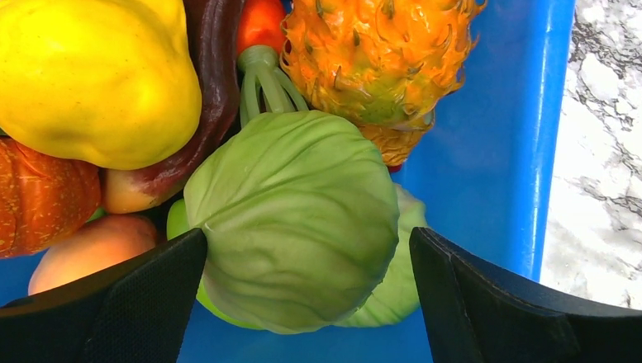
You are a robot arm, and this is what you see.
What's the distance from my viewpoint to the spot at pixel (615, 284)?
Roughly 29.1 cm

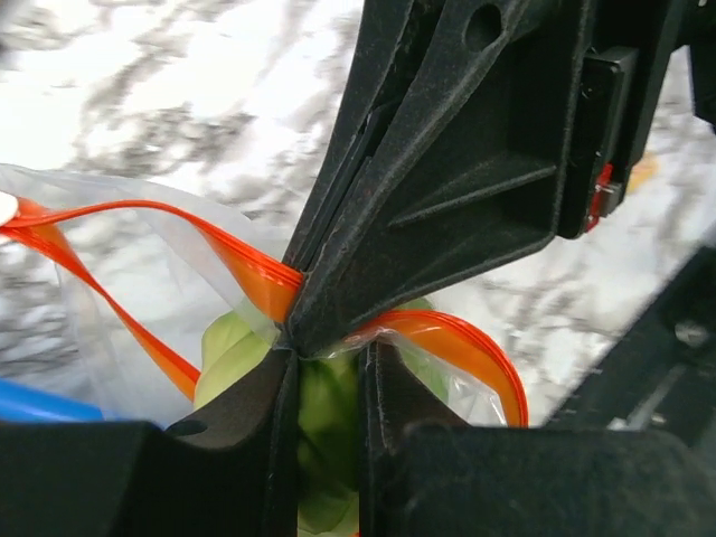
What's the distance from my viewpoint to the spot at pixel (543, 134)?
Roughly 12.1 cm

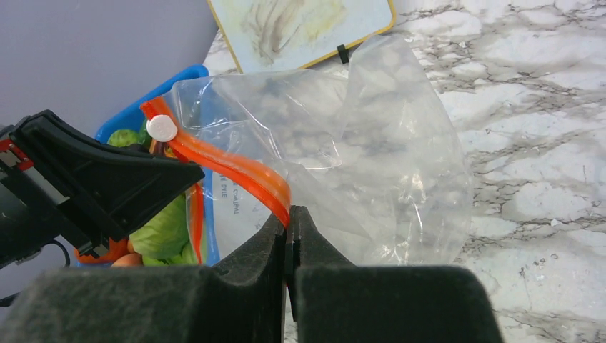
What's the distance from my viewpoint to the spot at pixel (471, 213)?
Roughly 38.1 cm

